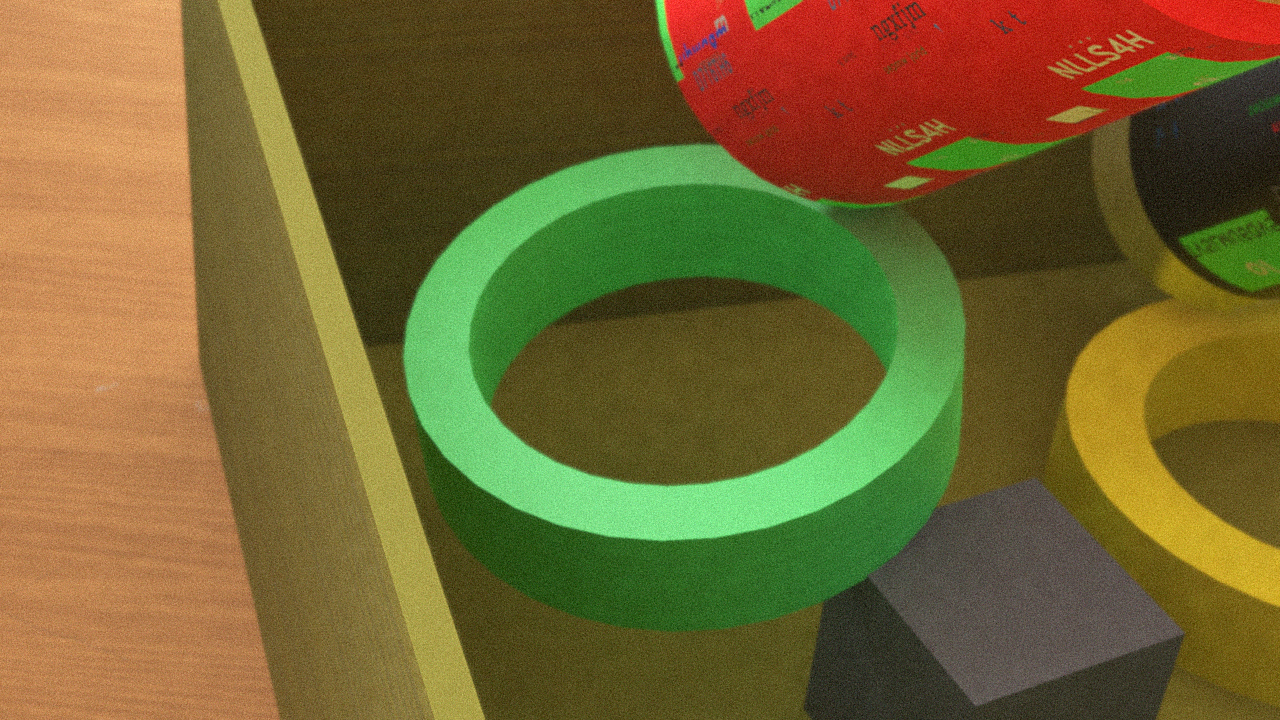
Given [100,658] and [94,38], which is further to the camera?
[94,38]

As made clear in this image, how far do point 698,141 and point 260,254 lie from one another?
0.500 ft

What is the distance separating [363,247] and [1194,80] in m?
0.210

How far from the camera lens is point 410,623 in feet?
0.783

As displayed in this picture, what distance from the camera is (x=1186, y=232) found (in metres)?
0.438

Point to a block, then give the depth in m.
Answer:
[994,624], 0.354 m

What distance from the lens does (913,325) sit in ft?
1.211

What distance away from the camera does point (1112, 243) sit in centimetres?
51.8

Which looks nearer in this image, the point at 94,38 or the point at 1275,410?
the point at 1275,410

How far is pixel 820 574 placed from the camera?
1.158 feet

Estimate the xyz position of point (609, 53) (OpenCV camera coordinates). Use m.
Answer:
(-0.006, -0.064, 0.442)

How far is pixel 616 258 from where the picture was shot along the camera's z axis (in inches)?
16.17

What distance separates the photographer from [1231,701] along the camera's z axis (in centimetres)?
40.5

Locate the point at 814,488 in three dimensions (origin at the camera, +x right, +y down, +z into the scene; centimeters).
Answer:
(2.8, 2.1, 34.5)

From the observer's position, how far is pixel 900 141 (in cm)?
34.2

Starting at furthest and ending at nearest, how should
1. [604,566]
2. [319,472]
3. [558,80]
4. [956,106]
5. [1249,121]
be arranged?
[558,80] → [1249,121] → [604,566] → [956,106] → [319,472]

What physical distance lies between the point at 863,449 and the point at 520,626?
8.9 centimetres

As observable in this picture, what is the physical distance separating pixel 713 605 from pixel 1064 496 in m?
0.110
